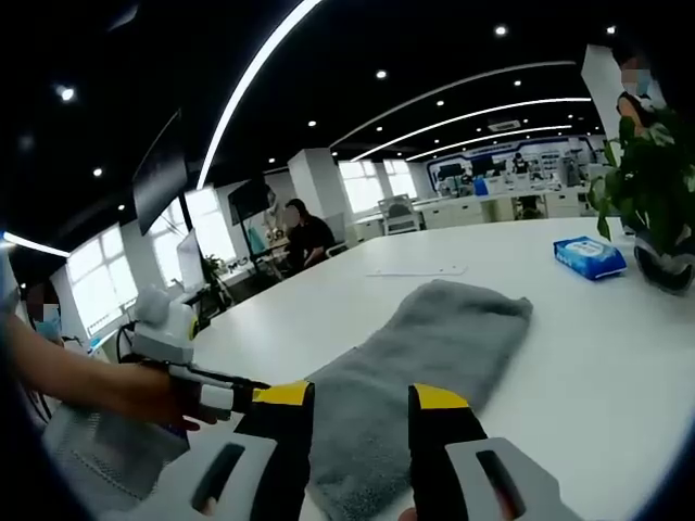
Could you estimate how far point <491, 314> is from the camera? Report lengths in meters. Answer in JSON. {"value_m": 0.254}
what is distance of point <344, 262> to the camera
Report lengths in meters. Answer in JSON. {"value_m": 0.941}
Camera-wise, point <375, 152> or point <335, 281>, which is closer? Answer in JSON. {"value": "point <335, 281>"}
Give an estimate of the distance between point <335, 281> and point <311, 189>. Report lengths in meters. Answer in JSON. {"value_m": 3.566}
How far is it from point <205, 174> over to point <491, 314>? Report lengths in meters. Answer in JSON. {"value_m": 4.209}
